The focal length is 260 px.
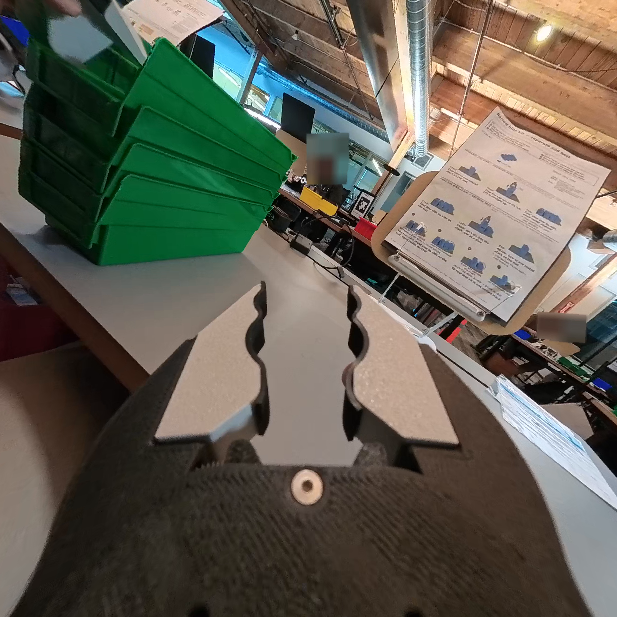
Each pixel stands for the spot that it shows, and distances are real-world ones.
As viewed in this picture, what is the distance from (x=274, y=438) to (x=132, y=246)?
0.25 meters

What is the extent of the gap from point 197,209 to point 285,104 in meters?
2.04

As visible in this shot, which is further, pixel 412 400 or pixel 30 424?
pixel 30 424

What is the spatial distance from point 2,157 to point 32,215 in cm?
14.5

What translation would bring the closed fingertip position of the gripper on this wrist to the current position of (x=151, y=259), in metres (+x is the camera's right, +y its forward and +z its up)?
(-0.191, 0.161, 0.045)

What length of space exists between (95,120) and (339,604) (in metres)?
0.30

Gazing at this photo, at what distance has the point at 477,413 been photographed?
0.07 metres

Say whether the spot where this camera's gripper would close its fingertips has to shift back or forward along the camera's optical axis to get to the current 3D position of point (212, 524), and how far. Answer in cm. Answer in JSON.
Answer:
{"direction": "back", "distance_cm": 10.8}

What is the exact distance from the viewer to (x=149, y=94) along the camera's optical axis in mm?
196

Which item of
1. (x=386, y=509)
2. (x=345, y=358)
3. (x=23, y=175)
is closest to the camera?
(x=386, y=509)

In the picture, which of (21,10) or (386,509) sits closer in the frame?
(386,509)

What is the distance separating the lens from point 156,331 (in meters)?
0.23

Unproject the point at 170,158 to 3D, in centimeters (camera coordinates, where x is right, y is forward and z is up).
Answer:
(-13.0, 24.3, 14.1)

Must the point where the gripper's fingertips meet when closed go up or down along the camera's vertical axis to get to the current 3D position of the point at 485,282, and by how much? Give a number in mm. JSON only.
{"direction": "up", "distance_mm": 36}

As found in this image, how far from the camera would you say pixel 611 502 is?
1.491 feet

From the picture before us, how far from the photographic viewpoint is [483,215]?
532 millimetres

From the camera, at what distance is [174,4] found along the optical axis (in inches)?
35.60

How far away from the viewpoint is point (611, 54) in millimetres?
2698

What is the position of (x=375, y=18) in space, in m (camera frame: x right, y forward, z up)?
(0.797, 3.078, 3.448)

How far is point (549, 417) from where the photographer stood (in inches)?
27.31

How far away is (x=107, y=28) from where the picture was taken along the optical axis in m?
0.20

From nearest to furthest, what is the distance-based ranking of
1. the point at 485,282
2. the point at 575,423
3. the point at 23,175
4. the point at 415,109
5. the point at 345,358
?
the point at 23,175 < the point at 345,358 < the point at 485,282 < the point at 575,423 < the point at 415,109

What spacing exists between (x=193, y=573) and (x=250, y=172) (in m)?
0.39

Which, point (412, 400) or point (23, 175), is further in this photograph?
point (23, 175)

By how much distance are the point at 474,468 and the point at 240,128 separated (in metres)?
0.35

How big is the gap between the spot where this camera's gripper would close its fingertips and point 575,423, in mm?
3004

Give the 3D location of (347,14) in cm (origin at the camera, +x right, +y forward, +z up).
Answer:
(62.0, 414.4, 471.0)
